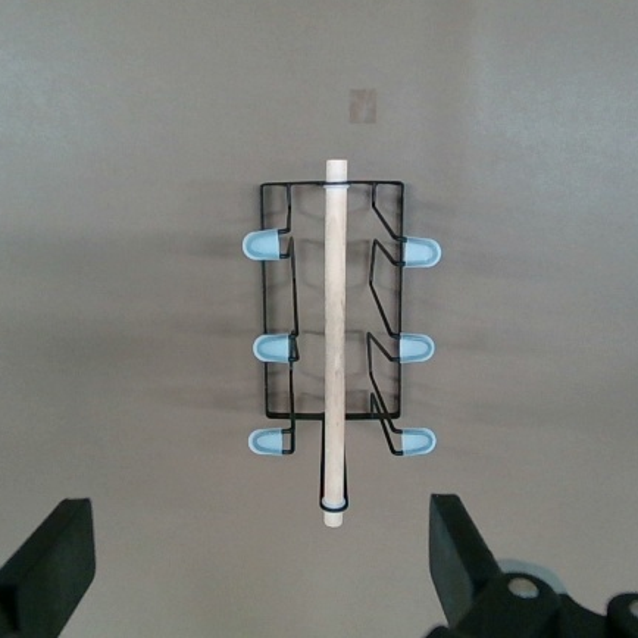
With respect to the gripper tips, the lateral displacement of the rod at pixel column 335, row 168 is 3.2 centimetres to the right.
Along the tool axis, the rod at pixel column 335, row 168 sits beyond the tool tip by 20.5 centimetres.
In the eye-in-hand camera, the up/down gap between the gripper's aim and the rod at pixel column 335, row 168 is 12.2 centimetres up.
